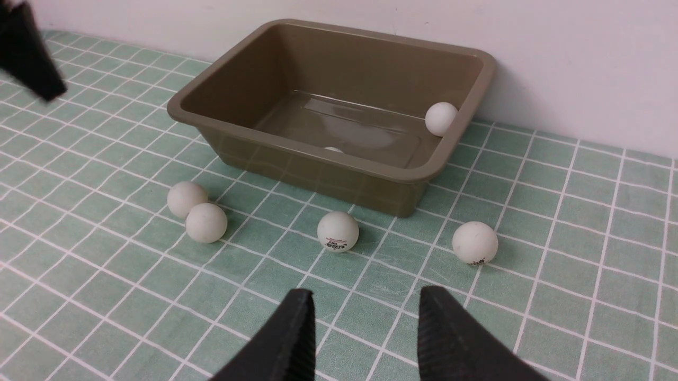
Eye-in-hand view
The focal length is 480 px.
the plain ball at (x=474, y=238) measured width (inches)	1.6
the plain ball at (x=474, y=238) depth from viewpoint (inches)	16.8
